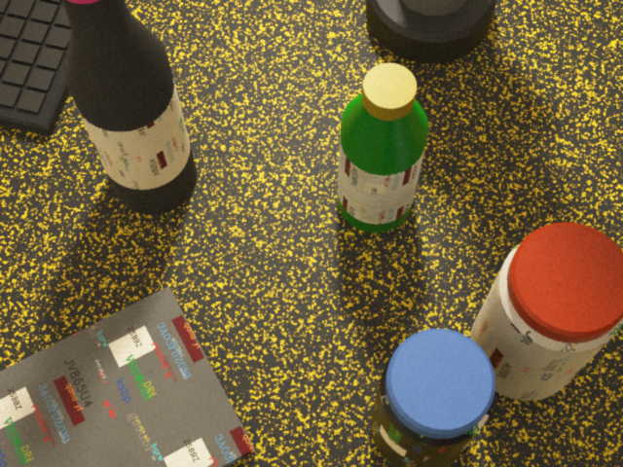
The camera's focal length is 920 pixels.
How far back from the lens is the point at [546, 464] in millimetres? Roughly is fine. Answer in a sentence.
I'd say 572 mm.
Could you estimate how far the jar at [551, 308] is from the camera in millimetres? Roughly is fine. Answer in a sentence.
It's about 473 mm away.
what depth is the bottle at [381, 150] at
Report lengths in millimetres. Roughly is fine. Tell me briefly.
Roughly 538 mm.
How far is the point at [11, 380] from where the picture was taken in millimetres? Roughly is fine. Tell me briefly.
586 mm or so.
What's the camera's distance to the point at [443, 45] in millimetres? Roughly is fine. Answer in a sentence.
The camera is 666 mm from the point at [443, 45].
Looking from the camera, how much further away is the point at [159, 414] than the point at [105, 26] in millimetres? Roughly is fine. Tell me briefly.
Estimated 105 mm.
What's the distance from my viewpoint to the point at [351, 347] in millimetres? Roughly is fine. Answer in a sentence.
It's roughly 603 mm from the lens.
